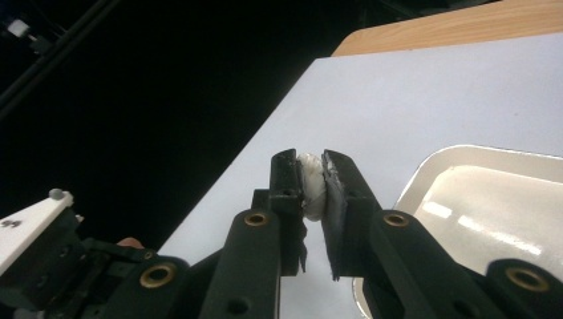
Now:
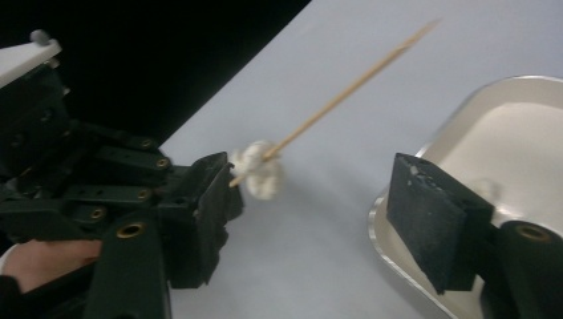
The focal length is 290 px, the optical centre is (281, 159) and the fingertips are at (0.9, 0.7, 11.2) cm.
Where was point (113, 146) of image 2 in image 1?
[122, 262]
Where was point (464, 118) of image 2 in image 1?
[419, 185]
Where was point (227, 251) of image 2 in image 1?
out of view
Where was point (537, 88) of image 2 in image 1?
[467, 153]
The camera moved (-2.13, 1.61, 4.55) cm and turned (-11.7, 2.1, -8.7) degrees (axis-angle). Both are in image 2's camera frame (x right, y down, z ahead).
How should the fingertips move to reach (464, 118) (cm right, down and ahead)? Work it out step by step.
Same point in image 1: (419, 185)
Lens distortion: small
Without the rotation = (419, 185) rotated by (11.7, -2.1, 8.7) degrees = (405, 145)
Shift in x = 405 - 464 = -59 px
Pixels from centre = 405 - 281 = 124 px
Depth = (focal length * move right - pixels from centre * move ahead) / shift = (290 * (-2.13) - 124 * 4.55) / (-59) = (-617.7 - 564.2) / (-59) = -1181.9 / (-59) = 20.0 cm
Right of the camera ≈ 12.8 cm
Down from the camera ≈ -2.8 cm
From the fingertips = (right, down, depth) - fingertips = (12.8, -2.8, 20.0) - (0.9, 0.7, 11.2) = (11.9, -3.5, 8.8) cm
Between the fingers? no
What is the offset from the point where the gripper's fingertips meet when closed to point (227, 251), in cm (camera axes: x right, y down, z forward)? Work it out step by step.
Same point in image 1: out of view, so can't triangulate
Estimated depth ≈ 25.5 cm
Right of the camera = (x - centre x) * depth / focal length = (227 - 281) * 25.5 / 290 = -4.7 cm
Down from the camera = (y - centre y) * depth / focal length = (251 - 159) * 25.5 / 290 = 8.1 cm
From the fingertips = (right, down, depth) - fingertips = (-4.7, 8.1, 25.5) - (0.9, 0.7, 11.2) = (-5.6, 7.4, 14.3) cm
Between the fingers? no
